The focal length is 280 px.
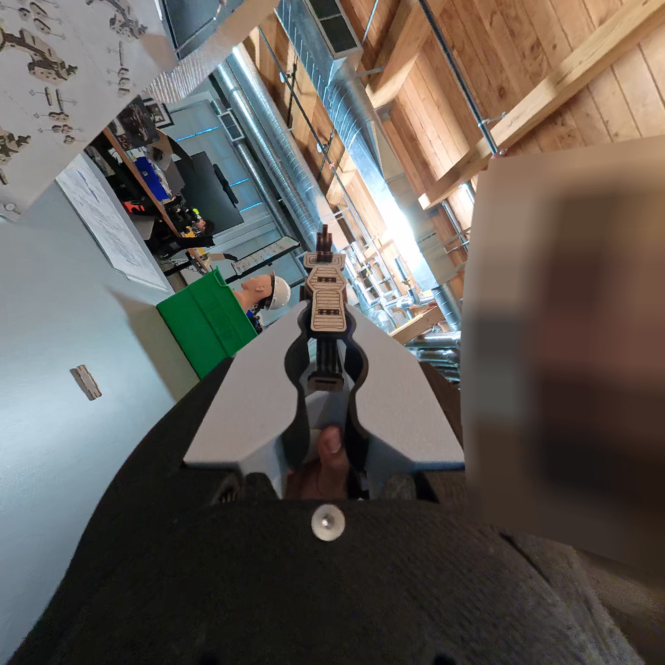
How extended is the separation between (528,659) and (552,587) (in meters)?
0.014

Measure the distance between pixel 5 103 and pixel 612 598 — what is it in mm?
464

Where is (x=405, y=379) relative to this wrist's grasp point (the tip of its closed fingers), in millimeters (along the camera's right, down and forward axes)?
(23, 29, -66)

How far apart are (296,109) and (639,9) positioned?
4373 millimetres

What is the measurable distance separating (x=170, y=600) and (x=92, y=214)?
456 millimetres

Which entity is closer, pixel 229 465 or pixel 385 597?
pixel 385 597

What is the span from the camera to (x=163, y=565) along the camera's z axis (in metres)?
0.045

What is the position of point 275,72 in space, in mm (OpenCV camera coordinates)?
(-989, -4483, 4812)

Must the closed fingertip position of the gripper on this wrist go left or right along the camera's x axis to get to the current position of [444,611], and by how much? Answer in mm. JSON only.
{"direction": "right", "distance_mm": 16}

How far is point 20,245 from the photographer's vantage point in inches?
7.03

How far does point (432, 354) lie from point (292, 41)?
3543 mm

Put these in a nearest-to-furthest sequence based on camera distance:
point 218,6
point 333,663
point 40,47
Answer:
point 333,663 < point 40,47 < point 218,6

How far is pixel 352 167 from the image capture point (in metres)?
4.141

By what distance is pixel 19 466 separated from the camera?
0.339ft

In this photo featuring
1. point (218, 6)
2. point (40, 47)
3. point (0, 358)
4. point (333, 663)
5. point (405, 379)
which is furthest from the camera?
point (218, 6)

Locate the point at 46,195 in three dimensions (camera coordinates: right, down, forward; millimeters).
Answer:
(-262, -125, 255)

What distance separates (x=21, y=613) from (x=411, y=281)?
3.563m

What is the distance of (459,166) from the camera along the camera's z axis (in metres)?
2.480

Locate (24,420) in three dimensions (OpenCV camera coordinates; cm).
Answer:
(-12.7, 3.6, 11.5)

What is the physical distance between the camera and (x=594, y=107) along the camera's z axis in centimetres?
185.0

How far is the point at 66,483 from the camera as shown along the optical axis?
0.117m

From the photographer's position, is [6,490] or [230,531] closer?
[230,531]

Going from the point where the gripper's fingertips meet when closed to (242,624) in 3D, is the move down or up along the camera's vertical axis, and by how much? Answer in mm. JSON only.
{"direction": "down", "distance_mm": 56}

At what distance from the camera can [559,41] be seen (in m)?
1.832

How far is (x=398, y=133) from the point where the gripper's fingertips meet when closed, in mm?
4043

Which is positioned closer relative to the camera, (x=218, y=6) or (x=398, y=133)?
(x=218, y=6)

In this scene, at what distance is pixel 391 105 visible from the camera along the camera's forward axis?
10.617ft
